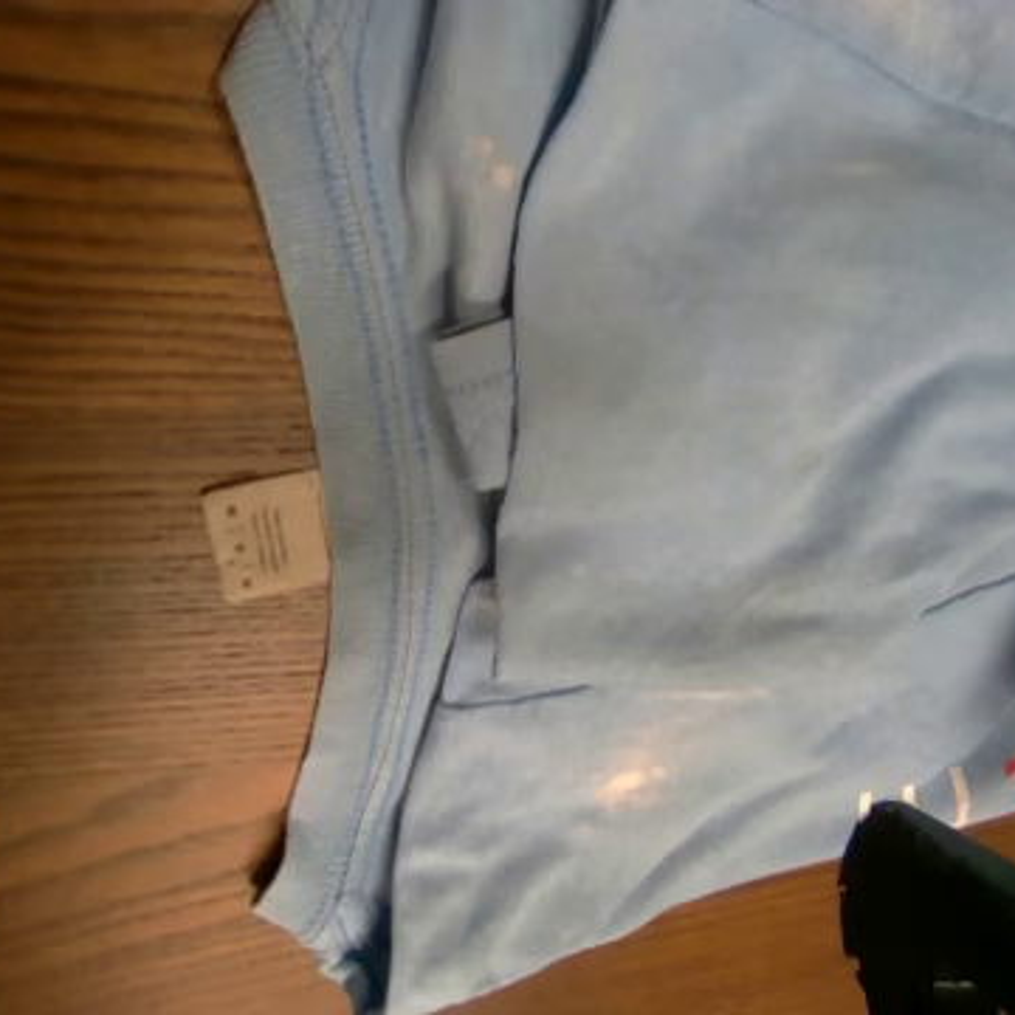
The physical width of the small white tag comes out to 23 millimeters.
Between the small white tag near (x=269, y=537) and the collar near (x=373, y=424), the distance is 32 millimeters.
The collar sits 179 millimeters from the camera.
